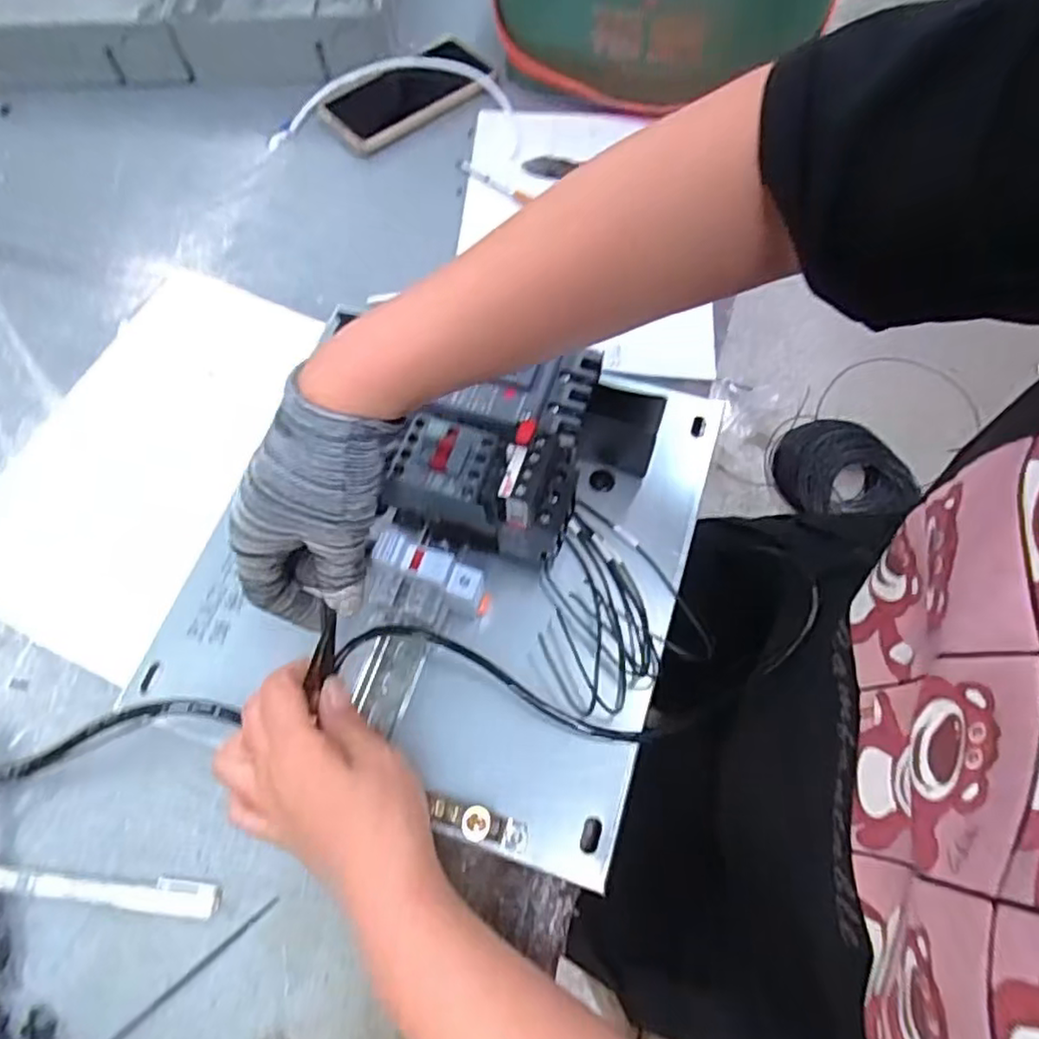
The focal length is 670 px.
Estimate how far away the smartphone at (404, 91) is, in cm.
64.3
